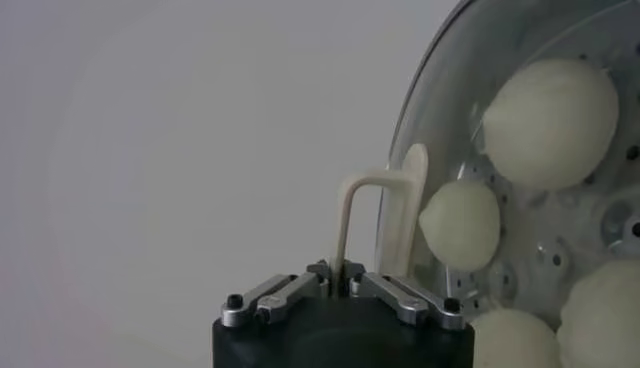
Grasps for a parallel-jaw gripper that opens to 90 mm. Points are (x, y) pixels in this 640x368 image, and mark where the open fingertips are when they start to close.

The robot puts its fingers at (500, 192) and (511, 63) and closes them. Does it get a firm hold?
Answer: No

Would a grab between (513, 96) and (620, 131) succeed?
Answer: Yes

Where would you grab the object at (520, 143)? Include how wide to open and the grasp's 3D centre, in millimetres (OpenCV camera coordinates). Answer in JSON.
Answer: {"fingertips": [[531, 197], [553, 49]], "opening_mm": 90, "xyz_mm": [136, -37, 200]}

